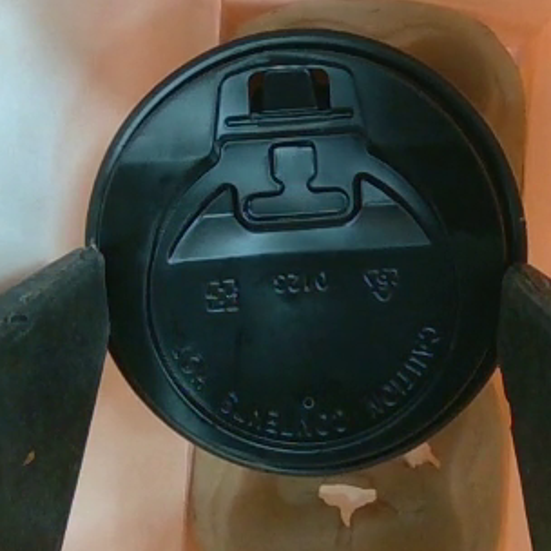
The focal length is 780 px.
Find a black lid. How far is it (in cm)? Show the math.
Pixel: (305, 231)
Opposite edges: (265, 35), (355, 466)
Size in pixels = √((355 - 265)² + (466 - 35)²) = 440 px
Actual size ≈ 8.3 cm
Distance = focal length × actual size / size in pixels = 780 × 8.3 / 440 = 14.7 cm
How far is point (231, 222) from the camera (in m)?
0.143
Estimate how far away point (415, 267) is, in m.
0.143
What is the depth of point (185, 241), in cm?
14.3
